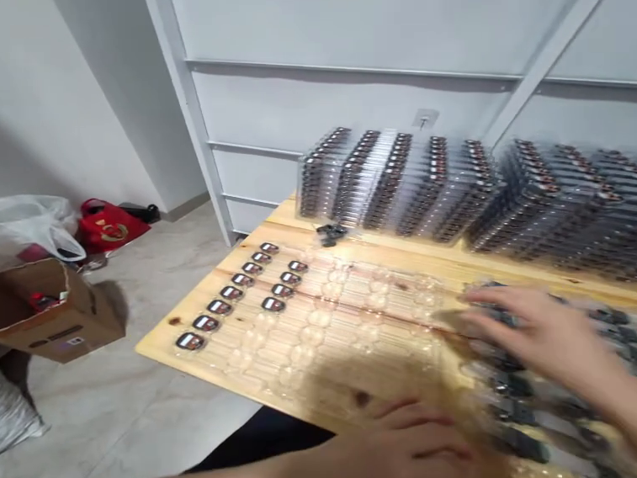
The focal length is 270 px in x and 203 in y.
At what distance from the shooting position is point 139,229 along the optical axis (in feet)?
5.039

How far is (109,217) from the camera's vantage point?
1356 millimetres

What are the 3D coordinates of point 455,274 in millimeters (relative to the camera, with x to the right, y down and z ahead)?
(239, 85, 497)

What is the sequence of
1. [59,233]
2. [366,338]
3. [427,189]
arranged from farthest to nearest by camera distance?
[59,233] > [427,189] > [366,338]

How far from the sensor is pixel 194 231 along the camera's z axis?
1.755 meters

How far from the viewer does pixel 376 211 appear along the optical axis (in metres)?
0.557

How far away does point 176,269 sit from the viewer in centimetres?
150.8

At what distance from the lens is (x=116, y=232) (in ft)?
4.616

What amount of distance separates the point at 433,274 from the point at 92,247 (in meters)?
1.721

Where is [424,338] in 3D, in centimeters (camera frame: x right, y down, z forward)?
(14.6, 18.5, 38.3)

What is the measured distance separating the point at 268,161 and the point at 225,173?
0.206 metres

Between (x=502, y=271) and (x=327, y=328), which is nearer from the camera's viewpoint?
(x=327, y=328)

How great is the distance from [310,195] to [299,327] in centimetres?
34.4

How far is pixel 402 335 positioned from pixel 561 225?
0.343m

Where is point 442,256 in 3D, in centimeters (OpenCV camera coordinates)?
(23.5, 4.6, 53.9)

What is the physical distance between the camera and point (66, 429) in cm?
78.1

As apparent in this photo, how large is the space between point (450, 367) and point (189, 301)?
1.257 feet

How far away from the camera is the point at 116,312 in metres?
1.058

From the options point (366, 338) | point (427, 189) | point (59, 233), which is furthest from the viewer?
point (59, 233)

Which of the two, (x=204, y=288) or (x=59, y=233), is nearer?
(x=204, y=288)

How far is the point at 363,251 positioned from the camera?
0.531m

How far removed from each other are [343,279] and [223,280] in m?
0.203

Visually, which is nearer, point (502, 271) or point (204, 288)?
point (204, 288)
